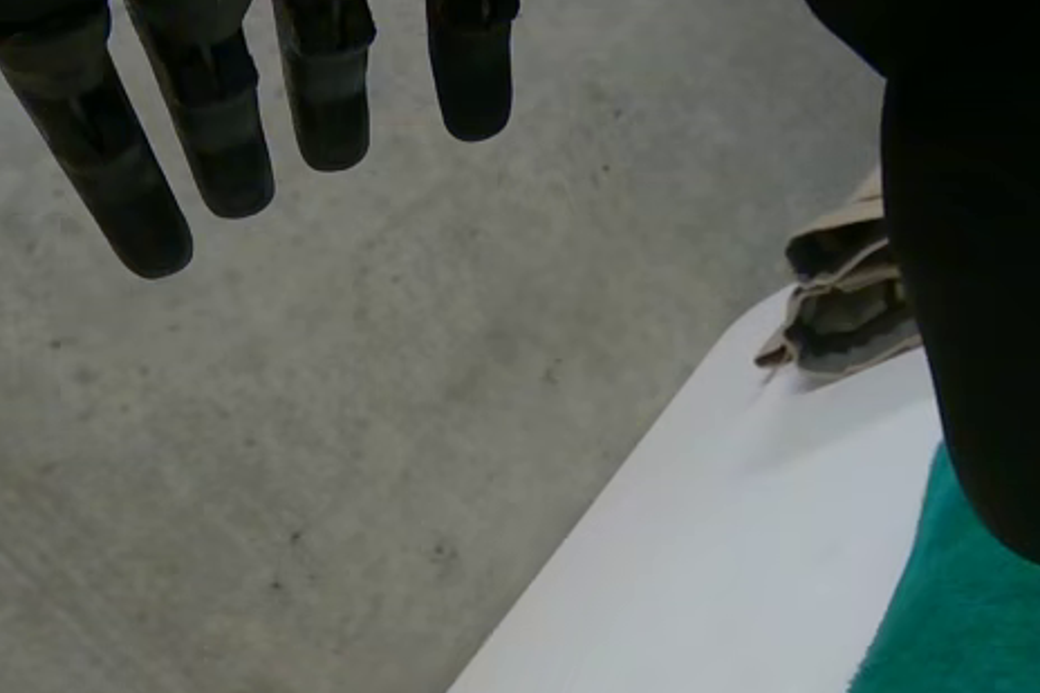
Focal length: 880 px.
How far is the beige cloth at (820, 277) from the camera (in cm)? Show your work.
True span ≈ 10.0 cm
Edges: (807, 224), (844, 374)
Apparent span = √((844 − 807)² + (374 − 224)²) = 154 px
Depth = focal length × true span ÷ apparent span = 880 × 10.0 ÷ 154 = 57.1 cm
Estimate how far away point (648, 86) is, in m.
0.96
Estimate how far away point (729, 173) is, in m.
0.99
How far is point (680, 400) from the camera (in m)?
0.84
